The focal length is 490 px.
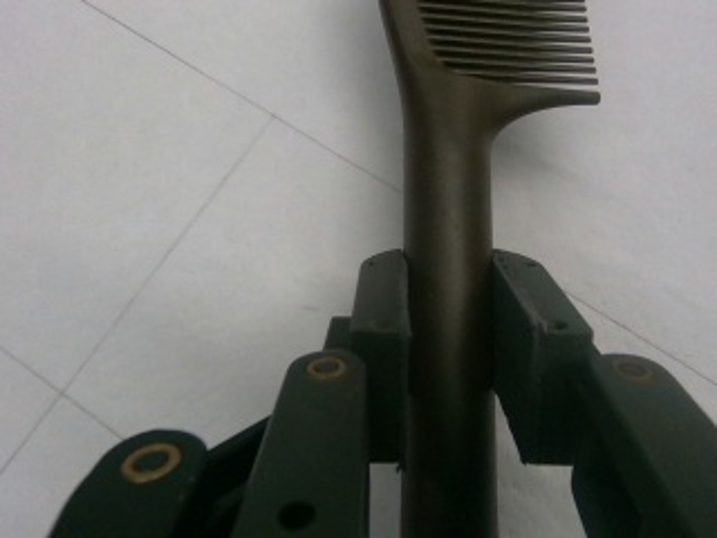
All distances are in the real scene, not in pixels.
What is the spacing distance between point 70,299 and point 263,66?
0.276 feet

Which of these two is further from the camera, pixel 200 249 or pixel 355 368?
pixel 200 249

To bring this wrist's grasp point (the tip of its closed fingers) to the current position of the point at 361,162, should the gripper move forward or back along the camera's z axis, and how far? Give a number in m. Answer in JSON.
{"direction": "forward", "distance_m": 0.025}

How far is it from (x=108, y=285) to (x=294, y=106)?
0.232ft

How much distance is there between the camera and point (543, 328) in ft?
0.23

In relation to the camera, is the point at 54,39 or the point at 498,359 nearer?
the point at 498,359

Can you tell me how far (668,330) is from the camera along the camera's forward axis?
0.12m

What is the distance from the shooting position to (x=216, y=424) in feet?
0.42

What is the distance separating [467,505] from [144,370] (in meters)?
0.09

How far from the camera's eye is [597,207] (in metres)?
0.13

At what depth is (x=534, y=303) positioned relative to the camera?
0.248ft

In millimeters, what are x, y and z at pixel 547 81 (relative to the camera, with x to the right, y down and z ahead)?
(36, -35, 89)

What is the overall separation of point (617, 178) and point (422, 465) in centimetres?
9.5

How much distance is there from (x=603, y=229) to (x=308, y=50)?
0.324 ft

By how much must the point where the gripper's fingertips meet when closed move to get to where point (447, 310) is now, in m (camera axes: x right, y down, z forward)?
(-0.004, 0.001, -0.027)

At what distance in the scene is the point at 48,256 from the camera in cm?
14.1

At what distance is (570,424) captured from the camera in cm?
7.2

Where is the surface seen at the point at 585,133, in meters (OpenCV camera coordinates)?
(0.064, -0.038, 0.131)

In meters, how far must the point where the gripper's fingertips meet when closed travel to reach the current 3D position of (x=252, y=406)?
0.06

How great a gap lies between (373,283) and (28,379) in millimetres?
104

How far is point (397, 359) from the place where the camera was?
0.07 metres

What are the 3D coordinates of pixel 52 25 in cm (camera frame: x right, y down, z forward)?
(-9.2, -7.4, 15.5)

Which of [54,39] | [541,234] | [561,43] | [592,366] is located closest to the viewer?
[592,366]

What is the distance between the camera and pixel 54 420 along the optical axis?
0.13 metres

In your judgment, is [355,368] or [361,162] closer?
[355,368]

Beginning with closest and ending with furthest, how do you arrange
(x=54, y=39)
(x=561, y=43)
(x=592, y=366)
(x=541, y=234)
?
(x=592, y=366) → (x=561, y=43) → (x=541, y=234) → (x=54, y=39)

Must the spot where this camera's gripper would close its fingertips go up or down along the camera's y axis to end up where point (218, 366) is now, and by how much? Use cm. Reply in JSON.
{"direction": "down", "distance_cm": 1.9}
